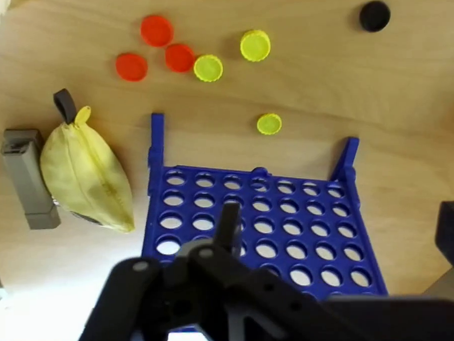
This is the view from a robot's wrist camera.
Relative to the pale yellow pouch, is the camera's pointing error a leftward one?
no

From the camera's view, the space between the yellow chip at (255, 40) and the pale yellow pouch lies on which side of the yellow chip at (255, 40), left or right?
left

Which is safer from a crop that removes the top part of the photo, the yellow chip at (255, 40) or the pale yellow pouch?
the pale yellow pouch

If you scanned the image starting at its right edge, which would you reach last, the yellow chip at (255, 40) or the red chip at (180, 55)?
the red chip

